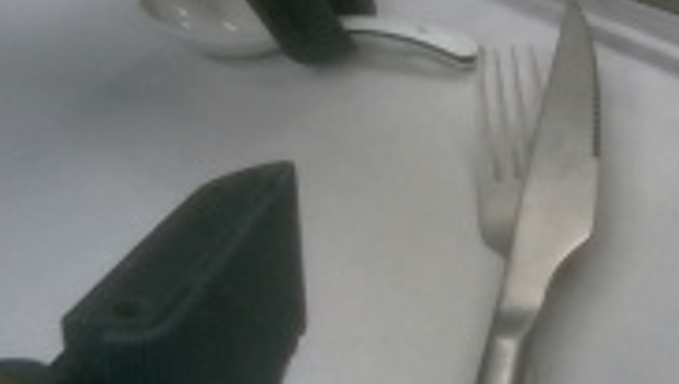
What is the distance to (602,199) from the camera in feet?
0.727

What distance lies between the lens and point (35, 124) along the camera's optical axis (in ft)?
1.083

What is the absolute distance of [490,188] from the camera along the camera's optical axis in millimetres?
236

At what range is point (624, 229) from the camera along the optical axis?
21.3 cm

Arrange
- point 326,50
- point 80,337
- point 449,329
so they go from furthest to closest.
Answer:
point 326,50 → point 449,329 → point 80,337

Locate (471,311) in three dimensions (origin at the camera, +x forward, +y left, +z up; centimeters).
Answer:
(21.1, -3.5, -3.1)

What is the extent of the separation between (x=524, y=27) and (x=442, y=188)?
0.264ft

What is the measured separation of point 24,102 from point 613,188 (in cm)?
23.4

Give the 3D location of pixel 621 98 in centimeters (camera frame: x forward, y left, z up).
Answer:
(24.7, -9.0, 3.0)

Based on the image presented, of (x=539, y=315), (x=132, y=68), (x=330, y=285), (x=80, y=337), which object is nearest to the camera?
(x=80, y=337)

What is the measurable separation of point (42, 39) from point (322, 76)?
14.1 centimetres

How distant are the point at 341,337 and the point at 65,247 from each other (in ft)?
0.342

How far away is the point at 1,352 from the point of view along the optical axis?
0.252 metres

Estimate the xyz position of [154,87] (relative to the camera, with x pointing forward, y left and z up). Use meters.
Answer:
(0.325, 0.067, 0.040)

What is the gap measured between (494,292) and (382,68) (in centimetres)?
11.0

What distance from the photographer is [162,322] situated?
2.81 inches

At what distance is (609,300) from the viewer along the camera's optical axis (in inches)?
7.86

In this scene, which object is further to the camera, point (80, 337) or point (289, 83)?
point (289, 83)

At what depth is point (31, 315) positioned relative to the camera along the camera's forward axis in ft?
0.851

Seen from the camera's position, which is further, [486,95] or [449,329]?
[486,95]

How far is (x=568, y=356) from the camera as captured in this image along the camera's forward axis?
0.633ft

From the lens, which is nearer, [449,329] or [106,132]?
[449,329]
